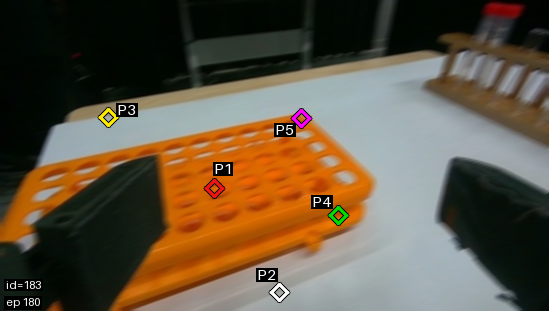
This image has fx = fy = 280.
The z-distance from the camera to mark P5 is 28.7 cm.
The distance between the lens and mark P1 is 20.6 cm.
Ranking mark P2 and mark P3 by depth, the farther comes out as mark P3.
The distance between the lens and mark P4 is 21.1 cm.
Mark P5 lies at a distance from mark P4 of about 11.5 cm.
